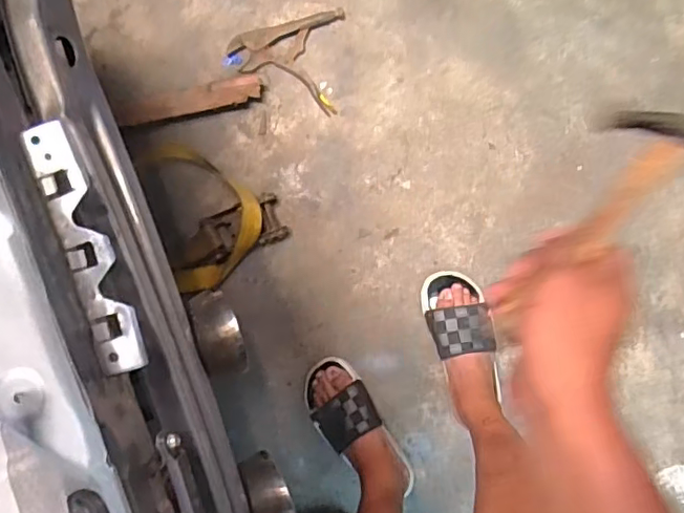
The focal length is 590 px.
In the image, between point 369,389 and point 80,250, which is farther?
point 369,389

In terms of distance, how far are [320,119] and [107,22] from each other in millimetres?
411

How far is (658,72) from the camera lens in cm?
100.2

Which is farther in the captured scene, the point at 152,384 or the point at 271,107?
the point at 271,107

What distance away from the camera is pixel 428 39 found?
3.390 feet

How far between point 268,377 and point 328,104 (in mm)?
505

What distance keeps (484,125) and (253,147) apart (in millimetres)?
414

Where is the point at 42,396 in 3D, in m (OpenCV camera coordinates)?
(-0.219, 0.102, 0.436)

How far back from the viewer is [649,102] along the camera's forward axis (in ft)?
3.258

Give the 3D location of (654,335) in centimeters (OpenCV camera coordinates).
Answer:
(54.4, 13.7, 101.3)

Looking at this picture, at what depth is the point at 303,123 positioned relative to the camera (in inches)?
41.54

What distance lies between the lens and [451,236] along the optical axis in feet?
3.435

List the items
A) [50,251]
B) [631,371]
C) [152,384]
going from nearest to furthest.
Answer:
1. [50,251]
2. [152,384]
3. [631,371]

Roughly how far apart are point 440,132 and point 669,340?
54.7cm

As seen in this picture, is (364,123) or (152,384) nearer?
(152,384)

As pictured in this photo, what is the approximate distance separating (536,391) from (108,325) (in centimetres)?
31.6

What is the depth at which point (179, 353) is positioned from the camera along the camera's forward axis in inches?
23.16

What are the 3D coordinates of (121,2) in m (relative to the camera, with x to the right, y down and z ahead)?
(-0.392, -0.451, 1.053)

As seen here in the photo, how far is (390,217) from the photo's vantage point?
1058 millimetres

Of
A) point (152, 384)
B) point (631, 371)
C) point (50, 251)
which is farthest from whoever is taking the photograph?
point (631, 371)

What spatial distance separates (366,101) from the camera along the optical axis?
1.048 metres

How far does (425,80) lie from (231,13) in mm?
367

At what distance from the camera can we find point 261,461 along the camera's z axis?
2.335ft
